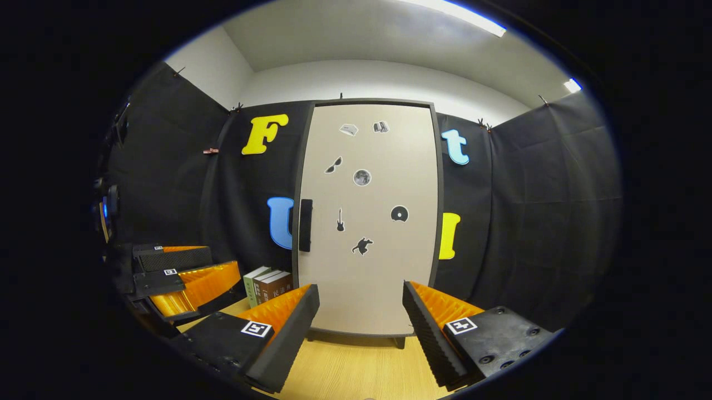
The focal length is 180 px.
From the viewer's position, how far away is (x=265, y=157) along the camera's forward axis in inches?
35.60

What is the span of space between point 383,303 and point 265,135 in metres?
1.108

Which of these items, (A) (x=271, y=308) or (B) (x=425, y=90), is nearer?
(A) (x=271, y=308)

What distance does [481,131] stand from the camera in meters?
0.958

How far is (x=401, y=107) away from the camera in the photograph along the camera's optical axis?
0.426 metres

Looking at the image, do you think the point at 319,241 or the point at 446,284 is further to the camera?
the point at 446,284

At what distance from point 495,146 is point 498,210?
49.3 centimetres

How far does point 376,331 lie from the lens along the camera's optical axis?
38.8 centimetres

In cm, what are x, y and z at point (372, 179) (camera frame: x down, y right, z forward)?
(-6.7, 3.8, 41.9)

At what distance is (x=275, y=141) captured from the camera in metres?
0.910

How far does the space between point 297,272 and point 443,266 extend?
0.883 metres

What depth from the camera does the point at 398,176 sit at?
41.4cm

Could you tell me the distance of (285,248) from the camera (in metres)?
0.896

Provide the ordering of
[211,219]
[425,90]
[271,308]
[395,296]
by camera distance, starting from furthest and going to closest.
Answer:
[425,90], [211,219], [395,296], [271,308]

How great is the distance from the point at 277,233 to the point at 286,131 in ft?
2.168

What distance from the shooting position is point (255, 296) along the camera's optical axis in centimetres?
49.5

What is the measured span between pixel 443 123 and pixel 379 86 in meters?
0.565

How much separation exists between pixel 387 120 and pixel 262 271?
718mm

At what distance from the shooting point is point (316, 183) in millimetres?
427

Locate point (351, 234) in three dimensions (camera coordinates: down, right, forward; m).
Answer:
(0.080, -0.013, 0.413)

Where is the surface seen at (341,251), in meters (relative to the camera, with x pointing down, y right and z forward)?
(0.128, -0.036, 0.411)

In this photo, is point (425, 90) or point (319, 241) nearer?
point (319, 241)

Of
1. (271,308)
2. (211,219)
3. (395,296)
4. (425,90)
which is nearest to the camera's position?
(271,308)
